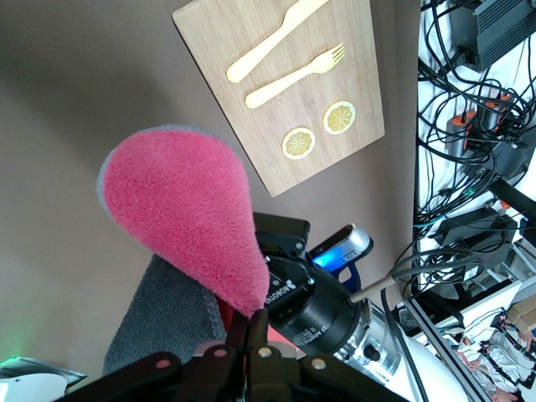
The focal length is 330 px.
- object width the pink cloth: 9.2 centimeters.
